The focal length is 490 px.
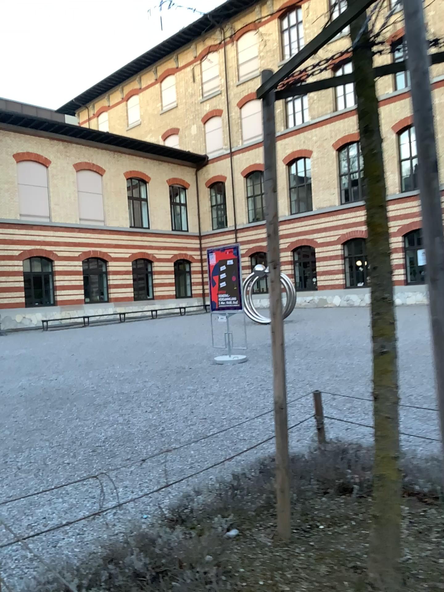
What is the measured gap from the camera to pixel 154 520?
2865 millimetres

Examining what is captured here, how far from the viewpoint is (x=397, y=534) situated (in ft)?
7.44

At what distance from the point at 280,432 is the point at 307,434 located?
1532 mm

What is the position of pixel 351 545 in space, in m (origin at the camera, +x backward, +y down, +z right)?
(-2.60, 1.35, 0.69)

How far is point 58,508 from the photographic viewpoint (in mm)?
3510

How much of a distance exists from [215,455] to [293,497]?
1.41 meters

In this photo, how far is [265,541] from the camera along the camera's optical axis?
8.60ft

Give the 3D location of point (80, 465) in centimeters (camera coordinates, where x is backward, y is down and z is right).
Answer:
(-443, 158, -126)

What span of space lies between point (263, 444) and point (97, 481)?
142 centimetres

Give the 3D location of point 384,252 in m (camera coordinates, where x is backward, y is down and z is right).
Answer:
(-2.10, -0.16, 0.70)

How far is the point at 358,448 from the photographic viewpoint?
3535 millimetres

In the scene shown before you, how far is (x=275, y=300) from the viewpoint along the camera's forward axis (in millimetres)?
2553

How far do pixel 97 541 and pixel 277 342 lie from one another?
5.08ft

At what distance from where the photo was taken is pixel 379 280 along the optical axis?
6.84 ft

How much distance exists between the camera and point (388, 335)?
206cm

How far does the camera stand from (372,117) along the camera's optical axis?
214 centimetres
